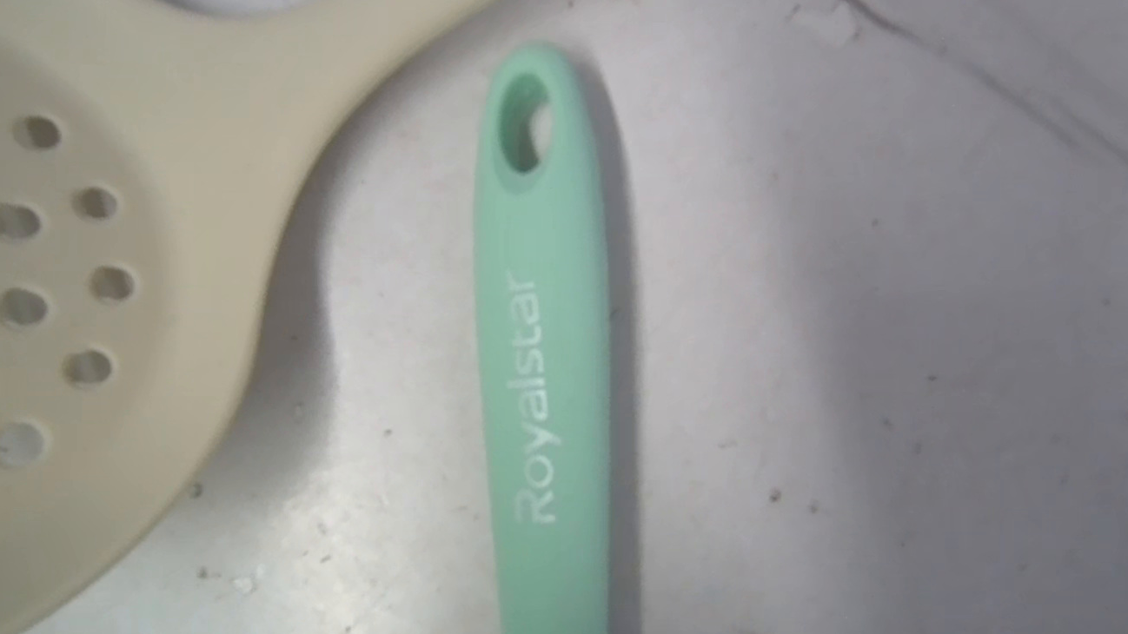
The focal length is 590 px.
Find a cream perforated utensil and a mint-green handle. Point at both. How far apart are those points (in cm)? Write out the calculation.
Cream perforated utensil: at (19, 155), depth ≈ 8.7 cm
Mint-green handle: at (540, 239), depth ≈ 8.3 cm
Gap in the image plane ≈ 7.8 cm
Depth gap = 8.7 − 8.3 = 0.4 cm
Distance = √(gap in the image plane² + depth gap²) = √(7.8² + 0.4²) = 7.8 cm
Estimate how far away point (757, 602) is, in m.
0.097
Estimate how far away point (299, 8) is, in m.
0.092
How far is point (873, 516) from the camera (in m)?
0.096
